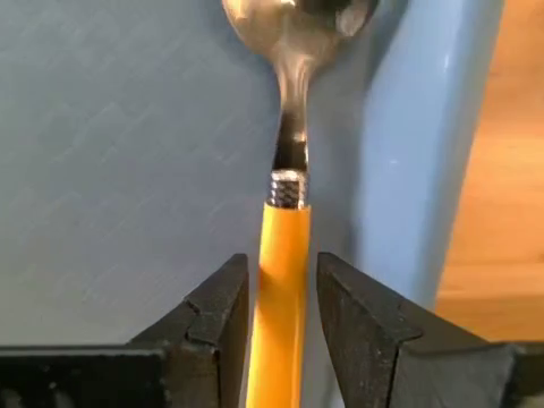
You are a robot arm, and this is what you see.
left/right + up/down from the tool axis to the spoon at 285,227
left by 2 mm and up by 15 mm
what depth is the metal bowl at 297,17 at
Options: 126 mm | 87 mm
87 mm
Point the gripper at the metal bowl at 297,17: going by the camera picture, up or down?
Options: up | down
up
